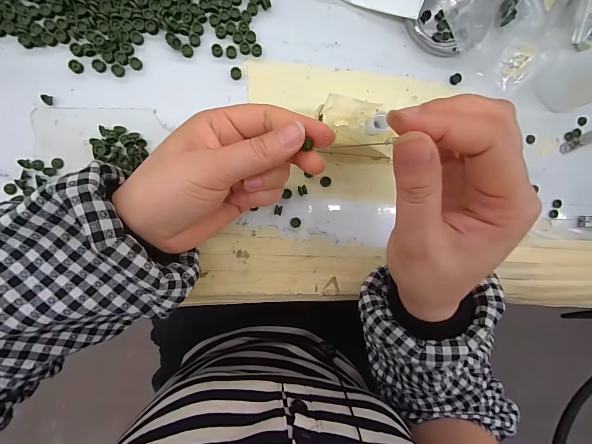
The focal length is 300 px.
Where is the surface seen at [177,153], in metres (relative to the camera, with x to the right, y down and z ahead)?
(-0.065, -0.038, 0.165)

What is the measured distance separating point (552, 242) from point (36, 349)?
423 mm

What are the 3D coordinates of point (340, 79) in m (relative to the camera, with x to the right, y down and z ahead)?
(0.038, -0.122, 0.257)

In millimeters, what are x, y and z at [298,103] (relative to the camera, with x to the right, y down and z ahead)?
(2, -100, 253)

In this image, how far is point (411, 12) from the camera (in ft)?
0.819

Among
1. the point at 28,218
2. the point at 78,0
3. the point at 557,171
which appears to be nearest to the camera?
the point at 28,218

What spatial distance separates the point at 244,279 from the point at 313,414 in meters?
0.114

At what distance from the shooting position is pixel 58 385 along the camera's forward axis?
91.9 cm

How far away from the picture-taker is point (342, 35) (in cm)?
25.4

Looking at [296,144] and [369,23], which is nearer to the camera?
[296,144]

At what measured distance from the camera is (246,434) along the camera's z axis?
0.656ft

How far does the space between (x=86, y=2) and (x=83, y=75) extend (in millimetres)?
51

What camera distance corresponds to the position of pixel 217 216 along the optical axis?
0.654 ft

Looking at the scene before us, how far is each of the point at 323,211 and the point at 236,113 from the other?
11.3 centimetres

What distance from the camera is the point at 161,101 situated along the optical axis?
240 millimetres

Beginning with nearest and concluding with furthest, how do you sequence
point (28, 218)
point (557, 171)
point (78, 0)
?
point (28, 218)
point (78, 0)
point (557, 171)

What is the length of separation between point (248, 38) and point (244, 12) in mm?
20

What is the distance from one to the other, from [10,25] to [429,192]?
0.309 meters

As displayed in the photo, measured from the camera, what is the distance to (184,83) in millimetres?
242

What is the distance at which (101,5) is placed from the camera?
0.224 meters

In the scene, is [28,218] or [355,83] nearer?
[28,218]

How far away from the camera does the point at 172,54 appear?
0.239m

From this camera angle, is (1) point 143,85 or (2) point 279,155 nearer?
(2) point 279,155
